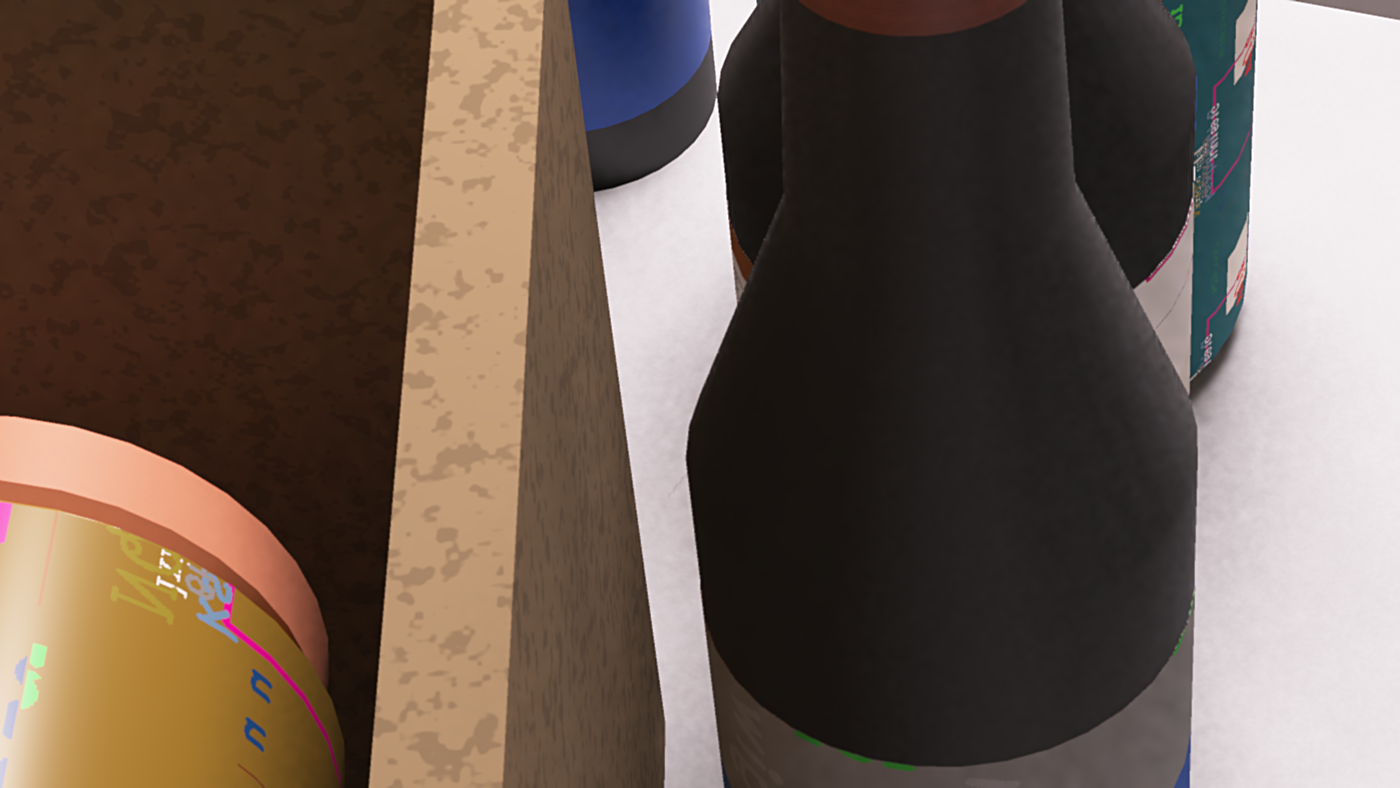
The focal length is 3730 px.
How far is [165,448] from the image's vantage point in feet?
1.72

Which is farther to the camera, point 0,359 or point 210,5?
point 0,359

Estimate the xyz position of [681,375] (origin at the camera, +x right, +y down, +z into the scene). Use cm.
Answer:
(-0.3, -0.3, 64.0)

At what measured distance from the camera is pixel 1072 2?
47.7 centimetres

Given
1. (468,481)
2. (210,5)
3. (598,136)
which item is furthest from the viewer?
(598,136)

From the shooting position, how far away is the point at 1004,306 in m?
0.40

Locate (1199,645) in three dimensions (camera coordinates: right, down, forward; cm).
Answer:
(7.9, 4.0, 59.0)

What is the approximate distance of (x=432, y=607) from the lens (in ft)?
1.26

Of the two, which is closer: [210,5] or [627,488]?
[210,5]

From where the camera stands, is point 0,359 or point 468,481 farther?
point 0,359

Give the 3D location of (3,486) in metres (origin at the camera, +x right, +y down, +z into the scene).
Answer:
(-0.084, 0.011, 0.449)

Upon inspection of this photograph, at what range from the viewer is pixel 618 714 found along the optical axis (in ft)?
1.65

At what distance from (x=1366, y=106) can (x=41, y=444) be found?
30.2cm

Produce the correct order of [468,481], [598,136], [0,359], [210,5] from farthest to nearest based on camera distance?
[598,136]
[0,359]
[210,5]
[468,481]

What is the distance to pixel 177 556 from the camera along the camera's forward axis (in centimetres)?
44.7

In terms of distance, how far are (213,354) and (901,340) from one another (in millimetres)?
140

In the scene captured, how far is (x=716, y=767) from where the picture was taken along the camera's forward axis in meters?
0.58

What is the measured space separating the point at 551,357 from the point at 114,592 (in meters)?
0.06

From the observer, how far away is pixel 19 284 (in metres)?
0.50

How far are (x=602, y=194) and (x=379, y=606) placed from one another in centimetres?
14.6

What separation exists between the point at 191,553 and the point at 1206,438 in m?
0.22

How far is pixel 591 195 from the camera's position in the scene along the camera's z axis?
19.73 inches

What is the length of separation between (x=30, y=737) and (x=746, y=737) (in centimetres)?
8.7
